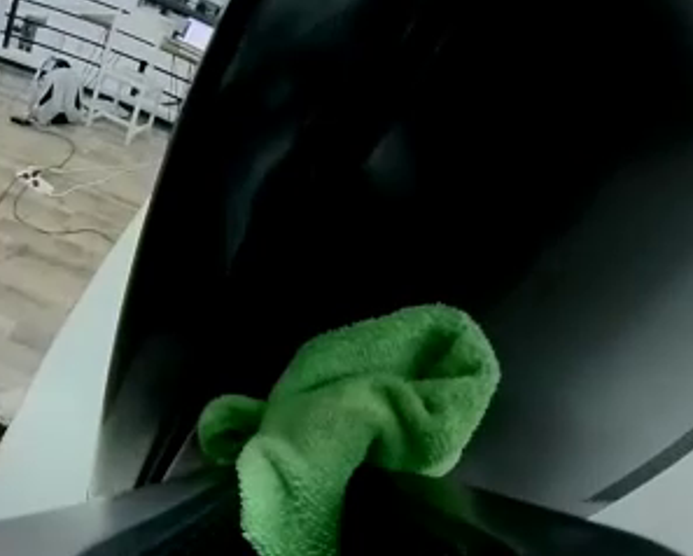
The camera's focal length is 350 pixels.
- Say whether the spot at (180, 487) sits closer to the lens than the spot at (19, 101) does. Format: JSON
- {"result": true}
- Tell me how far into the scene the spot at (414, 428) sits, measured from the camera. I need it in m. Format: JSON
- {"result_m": 0.09}
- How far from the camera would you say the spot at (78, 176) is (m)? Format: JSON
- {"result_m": 1.62}
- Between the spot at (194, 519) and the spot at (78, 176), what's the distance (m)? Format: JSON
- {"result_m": 2.23}
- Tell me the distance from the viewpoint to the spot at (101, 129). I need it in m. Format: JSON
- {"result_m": 2.11}
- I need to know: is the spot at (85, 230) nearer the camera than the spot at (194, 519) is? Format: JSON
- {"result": false}
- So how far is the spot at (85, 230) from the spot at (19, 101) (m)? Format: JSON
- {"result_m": 1.57}
